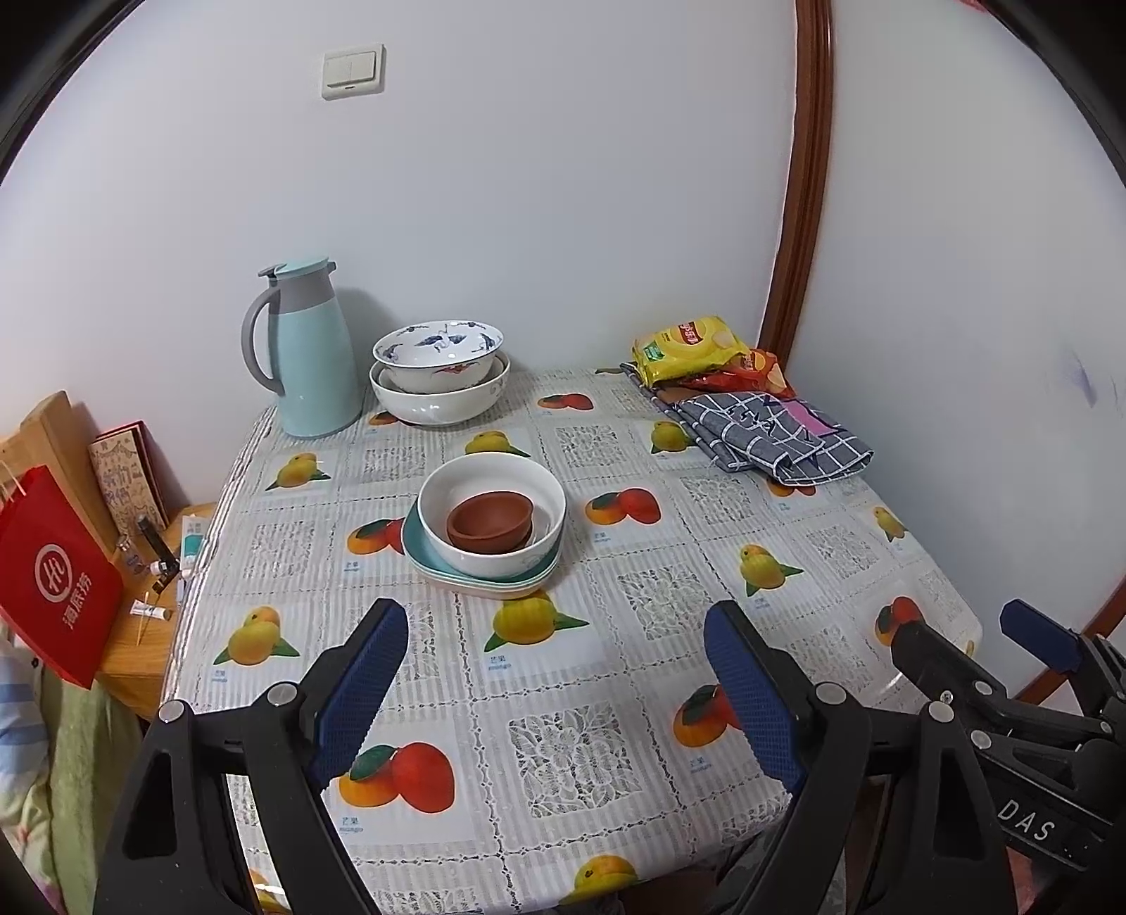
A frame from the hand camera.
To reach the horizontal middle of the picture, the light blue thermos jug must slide right.
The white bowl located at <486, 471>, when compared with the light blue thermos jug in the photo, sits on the right.
